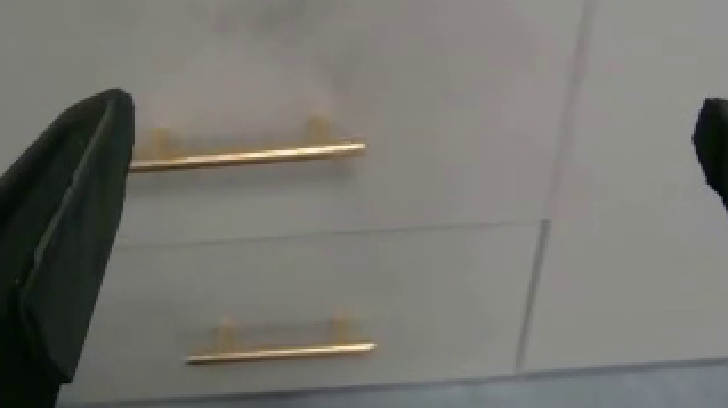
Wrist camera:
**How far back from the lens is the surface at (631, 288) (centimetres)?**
About 64.4 centimetres from the camera.

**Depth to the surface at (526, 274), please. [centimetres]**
Close to 60.9 centimetres.

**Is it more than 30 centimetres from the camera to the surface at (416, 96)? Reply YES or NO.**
YES.

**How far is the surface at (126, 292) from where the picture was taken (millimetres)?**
588 millimetres or so.

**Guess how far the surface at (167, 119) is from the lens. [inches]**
Close to 17.8 inches.

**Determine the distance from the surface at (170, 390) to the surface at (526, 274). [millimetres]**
Somewhere around 355 millimetres.

